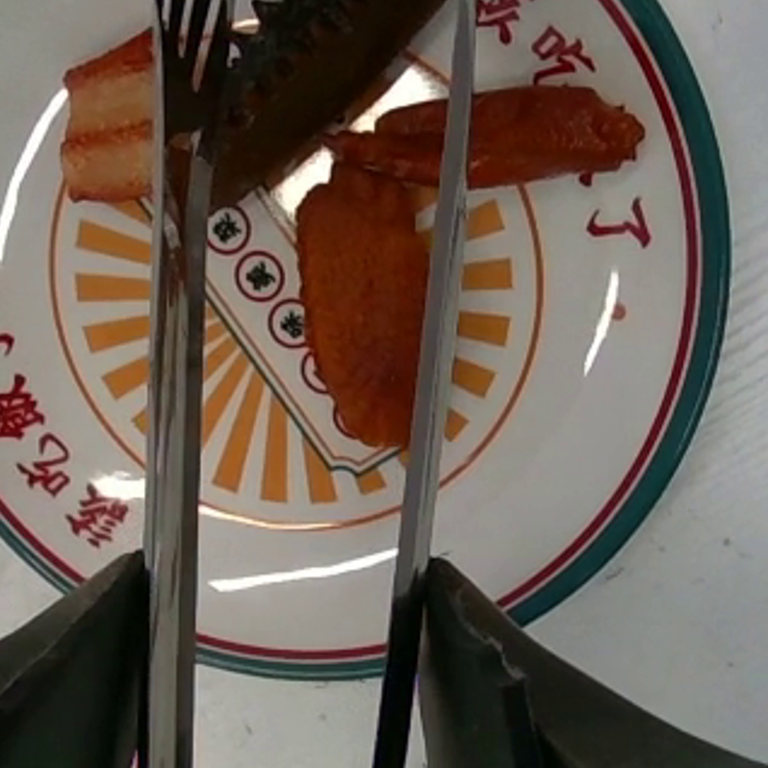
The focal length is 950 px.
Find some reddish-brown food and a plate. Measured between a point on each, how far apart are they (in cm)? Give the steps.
Reddish-brown food: at (363, 257), depth ~ 21.3 cm
Plate: at (595, 278), depth ~ 21.4 cm
Offset across the image ~ 5.3 cm
Depth offset = 21.4 - 21.3 = 0.1 cm
Total distance = sqrt(offset across the image**2 + depth offset**2) = sqrt(5.3**2 + 0.1**2) = 5.3 cm
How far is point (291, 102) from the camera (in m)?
0.202
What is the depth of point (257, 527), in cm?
25.6
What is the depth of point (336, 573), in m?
0.252
